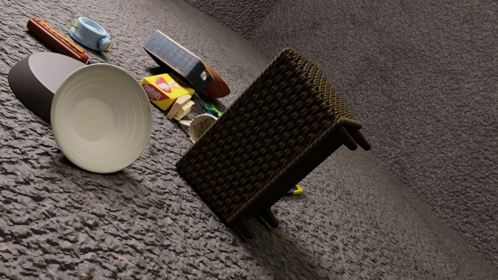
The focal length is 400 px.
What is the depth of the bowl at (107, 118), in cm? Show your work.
Edges: (101, 63), (101, 173)
Physical size parallel to the image plane ~ 18.2 cm
Apparent size = 173 - 63 = 110 px
Distance from the camera = focal length * physical size / apparent size = 400 * 18.2 / 110 = 66.2 cm
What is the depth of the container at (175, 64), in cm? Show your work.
Edges: (148, 39), (210, 83)
Physical size parallel to the image plane ~ 23.0 cm
Apparent size = sqrt((210 - 148)**2 + (83 - 39)**2) = 76 px
Distance from the camera = focal length * physical size / apparent size = 400 * 23.0 / 76 = 121.1 cm
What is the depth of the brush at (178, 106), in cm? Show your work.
Edges: (186, 94), (171, 119)
Physical size parallel to the image plane ~ 7.5 cm
Apparent size = sqrt((186 - 171)**2 + (119 - 94)**2) = 29 px
Distance from the camera = focal length * physical size / apparent size = 400 * 7.5 / 29 = 103.4 cm
